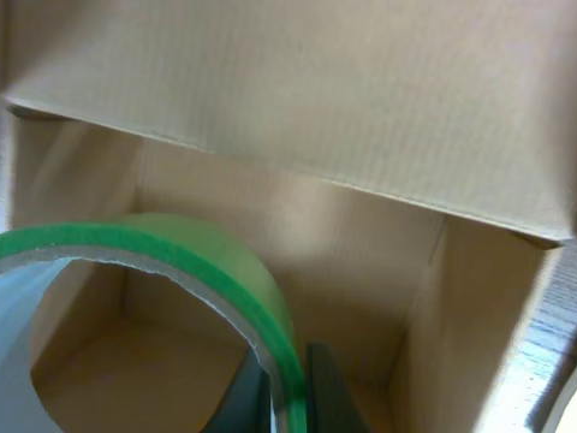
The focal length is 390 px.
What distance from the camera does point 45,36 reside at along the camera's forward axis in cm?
12.5

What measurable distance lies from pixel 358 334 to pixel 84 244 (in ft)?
0.671

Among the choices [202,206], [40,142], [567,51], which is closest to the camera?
[567,51]

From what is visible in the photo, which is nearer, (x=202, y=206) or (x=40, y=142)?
(x=40, y=142)

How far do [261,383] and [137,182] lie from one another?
0.640ft

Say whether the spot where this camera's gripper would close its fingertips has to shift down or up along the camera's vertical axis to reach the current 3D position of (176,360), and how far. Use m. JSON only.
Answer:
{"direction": "down", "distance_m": 0.046}

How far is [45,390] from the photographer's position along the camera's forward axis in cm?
18.2

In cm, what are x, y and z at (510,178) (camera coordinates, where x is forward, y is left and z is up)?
(12.0, -6.9, 1.2)

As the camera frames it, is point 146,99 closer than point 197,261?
No

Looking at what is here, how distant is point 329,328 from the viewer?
0.249m

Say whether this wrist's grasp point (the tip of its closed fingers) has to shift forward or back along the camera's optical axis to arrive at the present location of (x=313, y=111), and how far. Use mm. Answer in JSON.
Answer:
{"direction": "forward", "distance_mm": 27}

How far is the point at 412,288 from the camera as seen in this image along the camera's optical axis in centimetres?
23.7

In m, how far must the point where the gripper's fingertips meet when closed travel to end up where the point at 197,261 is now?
0.038

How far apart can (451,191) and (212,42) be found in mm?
88

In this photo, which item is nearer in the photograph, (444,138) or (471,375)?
(444,138)

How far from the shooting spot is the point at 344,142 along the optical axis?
12.2cm

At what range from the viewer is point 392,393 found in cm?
24.2

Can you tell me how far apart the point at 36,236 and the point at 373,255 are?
0.622 ft

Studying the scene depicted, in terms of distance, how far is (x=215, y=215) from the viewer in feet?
0.784

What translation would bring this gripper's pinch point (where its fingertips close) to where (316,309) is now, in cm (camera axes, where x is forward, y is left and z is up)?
(15.2, -1.8, -2.4)

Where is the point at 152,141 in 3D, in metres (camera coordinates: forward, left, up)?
(0.233, 0.081, 0.045)

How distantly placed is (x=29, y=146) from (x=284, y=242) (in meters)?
0.139

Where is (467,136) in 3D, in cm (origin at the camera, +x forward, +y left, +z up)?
(11.9, -5.5, 2.4)

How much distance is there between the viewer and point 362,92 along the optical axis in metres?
0.119

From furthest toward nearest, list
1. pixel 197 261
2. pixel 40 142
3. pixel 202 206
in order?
1. pixel 202 206
2. pixel 40 142
3. pixel 197 261

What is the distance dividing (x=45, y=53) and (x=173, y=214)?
4.30 inches

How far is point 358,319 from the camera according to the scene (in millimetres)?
245
